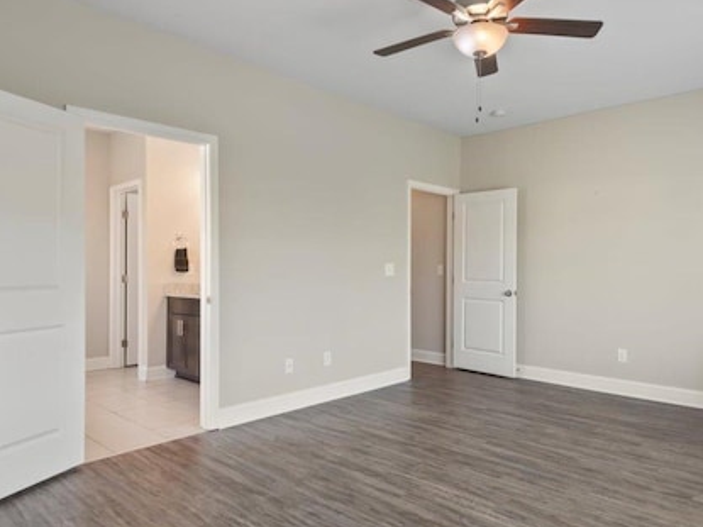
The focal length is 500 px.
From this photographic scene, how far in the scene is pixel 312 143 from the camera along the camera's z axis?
176 inches

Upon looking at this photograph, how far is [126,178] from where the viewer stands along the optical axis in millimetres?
6123

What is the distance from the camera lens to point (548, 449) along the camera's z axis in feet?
10.5

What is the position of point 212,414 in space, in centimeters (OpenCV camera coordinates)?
(-100, 111, 378)

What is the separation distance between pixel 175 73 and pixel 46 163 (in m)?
1.12

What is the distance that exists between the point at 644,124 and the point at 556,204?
1097 mm

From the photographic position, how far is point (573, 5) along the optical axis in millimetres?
2885

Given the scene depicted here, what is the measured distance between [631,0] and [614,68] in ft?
3.40

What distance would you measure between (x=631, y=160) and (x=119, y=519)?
4.82m

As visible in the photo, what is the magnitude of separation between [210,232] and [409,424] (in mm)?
2058

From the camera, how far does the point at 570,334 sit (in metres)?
4.95

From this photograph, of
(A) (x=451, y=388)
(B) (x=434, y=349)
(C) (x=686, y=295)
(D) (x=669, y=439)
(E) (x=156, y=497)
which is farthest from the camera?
(B) (x=434, y=349)

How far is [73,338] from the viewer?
311 cm

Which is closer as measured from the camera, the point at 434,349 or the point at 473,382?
the point at 473,382

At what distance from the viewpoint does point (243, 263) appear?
13.1 ft

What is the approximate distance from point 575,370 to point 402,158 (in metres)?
2.84

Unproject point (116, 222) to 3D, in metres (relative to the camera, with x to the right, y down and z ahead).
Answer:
(-2.81, -0.48, 6.44)

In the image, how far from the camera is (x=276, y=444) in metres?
3.44

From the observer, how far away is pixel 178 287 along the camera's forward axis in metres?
5.81

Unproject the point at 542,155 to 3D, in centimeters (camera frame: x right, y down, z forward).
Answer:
(206, -116, 522)

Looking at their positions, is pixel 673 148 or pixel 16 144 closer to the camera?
pixel 16 144

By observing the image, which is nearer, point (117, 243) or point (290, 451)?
point (290, 451)

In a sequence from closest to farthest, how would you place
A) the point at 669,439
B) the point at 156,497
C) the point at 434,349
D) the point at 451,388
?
1. the point at 156,497
2. the point at 669,439
3. the point at 451,388
4. the point at 434,349
